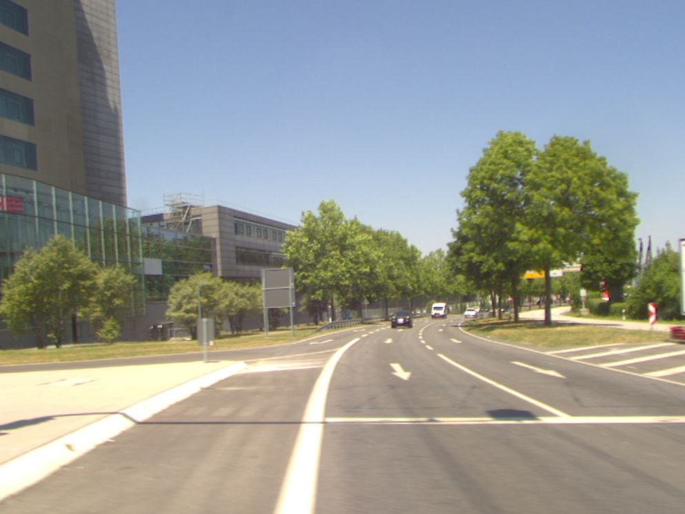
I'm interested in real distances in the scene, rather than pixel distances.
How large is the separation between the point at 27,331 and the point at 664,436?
3224 centimetres

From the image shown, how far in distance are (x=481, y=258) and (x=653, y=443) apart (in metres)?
54.0

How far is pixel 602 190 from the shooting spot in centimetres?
4732

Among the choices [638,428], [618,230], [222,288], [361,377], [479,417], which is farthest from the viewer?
[222,288]

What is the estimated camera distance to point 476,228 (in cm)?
4961

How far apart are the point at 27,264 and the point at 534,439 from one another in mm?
30874

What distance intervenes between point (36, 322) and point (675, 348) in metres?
29.1

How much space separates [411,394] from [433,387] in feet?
4.55

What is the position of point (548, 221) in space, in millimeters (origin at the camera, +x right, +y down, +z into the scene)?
(14099, -2278, 48125)

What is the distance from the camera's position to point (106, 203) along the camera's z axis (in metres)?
67.0

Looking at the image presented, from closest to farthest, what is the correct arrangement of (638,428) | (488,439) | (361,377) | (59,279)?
1. (488,439)
2. (638,428)
3. (361,377)
4. (59,279)

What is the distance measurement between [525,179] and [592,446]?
40.2m

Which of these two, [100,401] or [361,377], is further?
[361,377]

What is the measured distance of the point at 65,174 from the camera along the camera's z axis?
2283 inches

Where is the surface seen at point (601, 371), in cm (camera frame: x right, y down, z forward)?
(634, 273, 1704)

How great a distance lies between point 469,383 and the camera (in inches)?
570

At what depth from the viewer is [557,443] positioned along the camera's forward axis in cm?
789

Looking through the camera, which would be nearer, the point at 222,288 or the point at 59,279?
the point at 59,279

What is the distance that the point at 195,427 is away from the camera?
875cm

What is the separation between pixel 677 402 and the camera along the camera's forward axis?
11375 millimetres

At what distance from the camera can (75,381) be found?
543 inches

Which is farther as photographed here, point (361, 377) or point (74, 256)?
point (74, 256)

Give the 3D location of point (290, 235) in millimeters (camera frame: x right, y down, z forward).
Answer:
(-6312, -2367, 79889)
